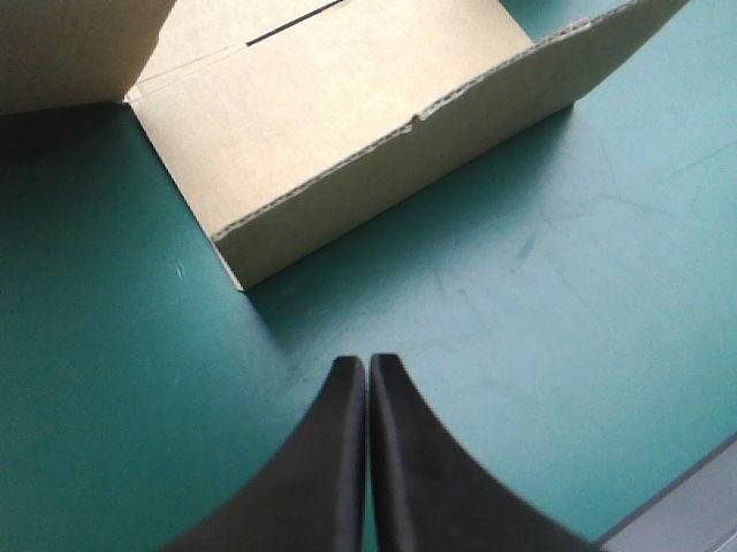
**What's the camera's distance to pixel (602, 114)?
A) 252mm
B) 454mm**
A

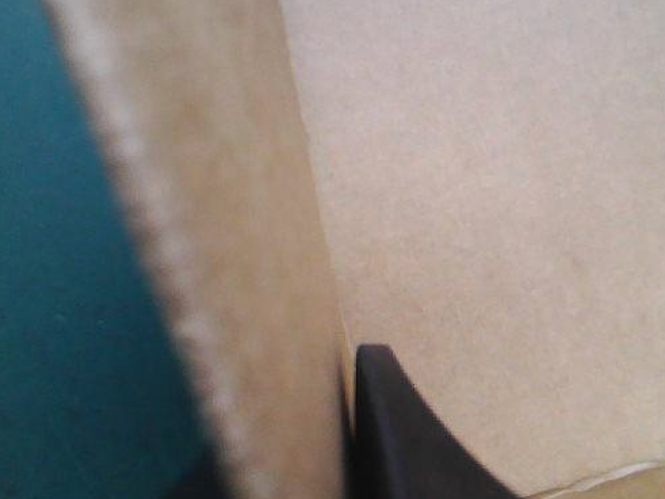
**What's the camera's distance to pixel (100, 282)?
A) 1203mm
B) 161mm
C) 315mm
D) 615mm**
B

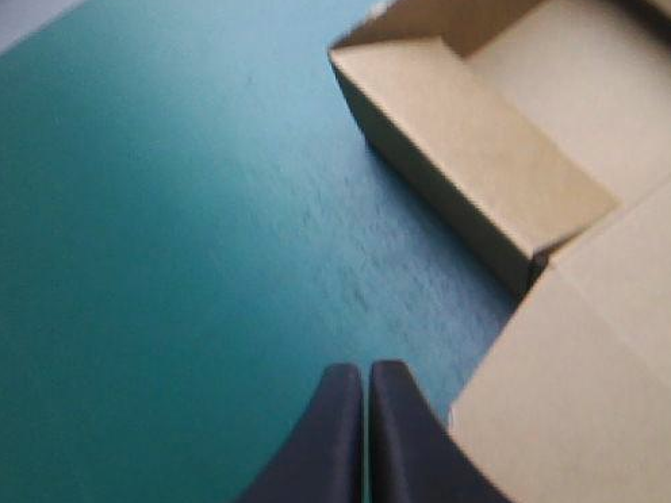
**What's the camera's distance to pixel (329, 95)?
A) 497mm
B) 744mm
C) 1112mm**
A

